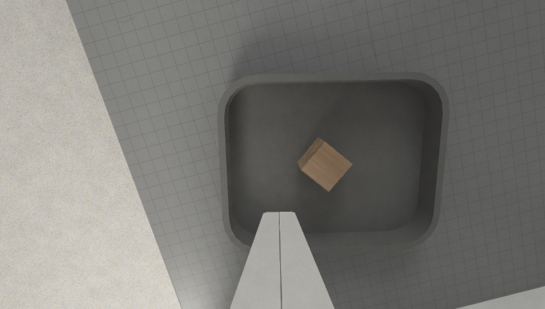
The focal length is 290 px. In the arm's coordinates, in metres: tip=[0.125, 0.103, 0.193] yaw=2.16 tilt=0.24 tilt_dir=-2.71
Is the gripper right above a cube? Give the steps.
Cube: pixel (324, 164)
Where the gripper would land: (271, 155)
Gap right in the image ≈ 0.040 m
Gap up in the image ≈ -0.003 m
Image right, in the arm's axes = (cos(yaw), sin(yaw)) = (cos(2.16), sin(2.16)) = (-0.556, 0.831)
Image up, in the arm's axes = (-sin(yaw), cos(yaw)) = (-0.831, -0.556)
Move = gap right × image right + gap up × image up = 0.040 × (-0.556, 0.831) + (-0.003) × (-0.831, -0.556) = (-0.020, 0.035) m
Target = tip + move = (0.125, 0.103) + (-0.020, 0.035) = (0.105, 0.138) m
Distance to move = √((-0.020)² + 0.035²) = 0.040 m
Lined up (within 0.02 m)? 0.040 ≥ 0.02, so no
